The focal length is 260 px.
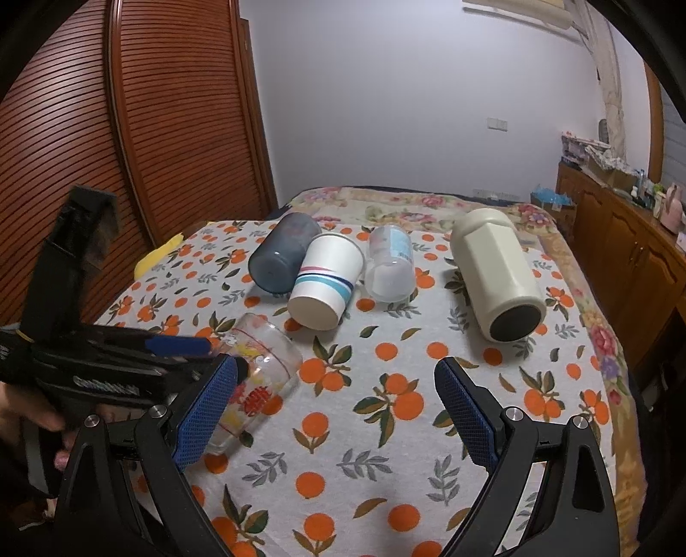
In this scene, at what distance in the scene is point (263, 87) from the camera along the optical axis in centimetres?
179.6

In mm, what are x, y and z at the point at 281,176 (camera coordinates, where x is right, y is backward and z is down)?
(-522, -2350, -1032)

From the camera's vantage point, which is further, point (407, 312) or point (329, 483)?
point (407, 312)

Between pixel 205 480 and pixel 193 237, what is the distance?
0.47 m

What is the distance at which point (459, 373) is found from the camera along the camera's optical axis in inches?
3.77

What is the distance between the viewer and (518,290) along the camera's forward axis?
0.609 ft

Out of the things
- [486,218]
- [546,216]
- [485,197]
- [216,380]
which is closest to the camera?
[216,380]

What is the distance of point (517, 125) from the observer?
140.4 centimetres

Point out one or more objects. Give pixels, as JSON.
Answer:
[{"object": "slatted wooden door", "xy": [128, 128]}, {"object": "glass", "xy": [253, 377]}, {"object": "wooden dresser", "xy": [634, 256]}]

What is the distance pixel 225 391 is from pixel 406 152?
7.174ft

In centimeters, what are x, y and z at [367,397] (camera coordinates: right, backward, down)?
(2.5, -20.2, 9.4)

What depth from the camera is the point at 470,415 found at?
0.08 meters

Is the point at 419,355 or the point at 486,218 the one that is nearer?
the point at 419,355

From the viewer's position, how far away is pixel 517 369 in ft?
0.64

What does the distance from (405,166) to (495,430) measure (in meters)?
2.21

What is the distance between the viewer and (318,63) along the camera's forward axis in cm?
156.7

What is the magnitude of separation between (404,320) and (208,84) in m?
1.23

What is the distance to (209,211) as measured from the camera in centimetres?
100.7
